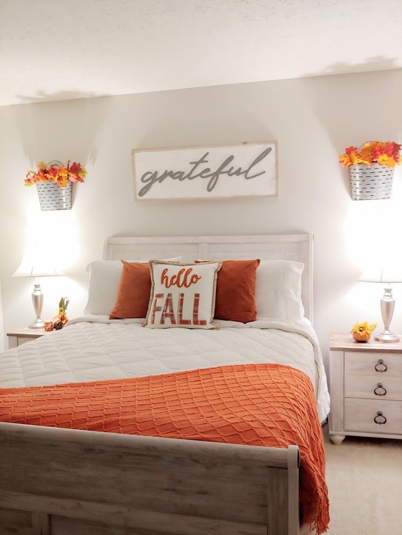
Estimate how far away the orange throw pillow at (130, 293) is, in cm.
310.4
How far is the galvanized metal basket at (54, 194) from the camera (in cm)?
384.0
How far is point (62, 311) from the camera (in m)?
3.645
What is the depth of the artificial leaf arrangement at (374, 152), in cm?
318.9
